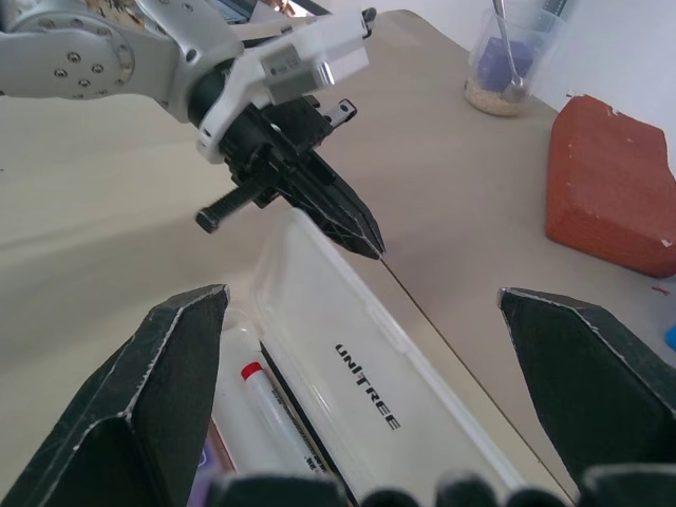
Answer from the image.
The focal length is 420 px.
The estimated depth of the spot at (555,432) from the camera is 8.0 centimetres.
From the viewpoint of this photo, the spot at (602,112) is 51.1 centimetres away.
Given the spot at (211,298) and the spot at (336,224), the farther one from the lens is the spot at (336,224).
By my estimate, the spot at (279,379) is 26.9 centimetres from the camera.
In this photo, of the spot at (43,35) and the spot at (129,410), the one closer to the camera is the spot at (129,410).
The spot at (43,35) and the spot at (211,298) sit about 18.8 centimetres from each other.
The distance from the spot at (279,379) to the spot at (602,112) is 50.9 centimetres.
